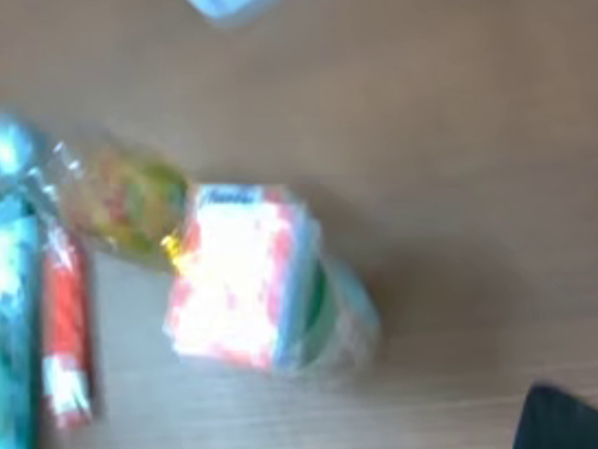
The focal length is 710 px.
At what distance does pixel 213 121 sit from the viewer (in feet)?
1.643

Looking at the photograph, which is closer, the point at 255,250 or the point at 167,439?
the point at 255,250

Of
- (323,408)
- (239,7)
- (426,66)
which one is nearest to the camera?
(323,408)

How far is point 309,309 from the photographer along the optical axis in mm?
333

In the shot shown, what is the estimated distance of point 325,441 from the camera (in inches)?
15.72

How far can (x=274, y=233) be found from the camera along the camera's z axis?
323 millimetres

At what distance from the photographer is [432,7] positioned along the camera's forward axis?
0.447 metres

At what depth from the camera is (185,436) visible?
439 mm

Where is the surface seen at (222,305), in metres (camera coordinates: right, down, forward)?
(-0.035, 0.036, 0.324)

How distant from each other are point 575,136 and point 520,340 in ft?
0.351

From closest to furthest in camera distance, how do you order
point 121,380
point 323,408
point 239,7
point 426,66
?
point 323,408 < point 426,66 < point 121,380 < point 239,7

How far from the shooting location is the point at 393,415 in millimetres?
387

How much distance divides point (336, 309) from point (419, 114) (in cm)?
13.8

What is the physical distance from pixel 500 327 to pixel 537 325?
0.056 feet

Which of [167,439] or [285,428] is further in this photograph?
[167,439]

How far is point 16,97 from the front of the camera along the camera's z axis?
62.1 cm

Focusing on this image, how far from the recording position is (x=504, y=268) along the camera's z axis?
384 millimetres

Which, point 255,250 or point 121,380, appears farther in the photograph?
point 121,380

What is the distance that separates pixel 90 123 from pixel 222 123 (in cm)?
13.4

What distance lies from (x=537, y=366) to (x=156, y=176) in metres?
0.223

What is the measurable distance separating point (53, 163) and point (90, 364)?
18.1cm

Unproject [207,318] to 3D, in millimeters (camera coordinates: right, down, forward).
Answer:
(-43, 43, 326)

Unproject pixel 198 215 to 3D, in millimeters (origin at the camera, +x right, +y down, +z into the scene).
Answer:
(-50, -4, 344)
